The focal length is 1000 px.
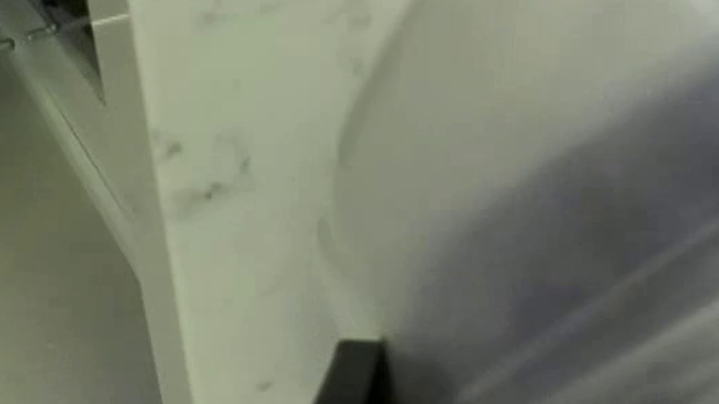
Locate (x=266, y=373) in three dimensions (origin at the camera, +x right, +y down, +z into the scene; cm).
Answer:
(-2.6, 4.8, 27.6)

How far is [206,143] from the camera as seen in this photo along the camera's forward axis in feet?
0.758

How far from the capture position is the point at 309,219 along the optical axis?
25.6cm

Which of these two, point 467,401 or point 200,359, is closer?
point 467,401

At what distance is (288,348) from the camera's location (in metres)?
0.276

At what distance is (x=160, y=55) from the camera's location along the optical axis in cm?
21.5

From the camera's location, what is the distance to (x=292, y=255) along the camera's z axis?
26.0cm

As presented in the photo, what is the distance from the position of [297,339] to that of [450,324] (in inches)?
4.52

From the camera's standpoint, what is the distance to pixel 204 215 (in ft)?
0.789

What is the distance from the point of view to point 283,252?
258 mm

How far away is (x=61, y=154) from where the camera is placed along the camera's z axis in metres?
0.545

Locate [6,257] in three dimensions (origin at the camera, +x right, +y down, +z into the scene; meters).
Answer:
(-0.178, 0.027, 0.485)

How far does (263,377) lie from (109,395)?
0.177 metres

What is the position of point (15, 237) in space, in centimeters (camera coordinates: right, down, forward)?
(-17.7, 1.7, 49.7)

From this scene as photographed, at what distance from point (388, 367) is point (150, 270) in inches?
4.30

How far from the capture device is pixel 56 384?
43.0 centimetres

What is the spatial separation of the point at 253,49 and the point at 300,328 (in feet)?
0.276

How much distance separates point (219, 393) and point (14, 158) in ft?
1.048

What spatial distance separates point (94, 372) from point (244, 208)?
8.88 inches
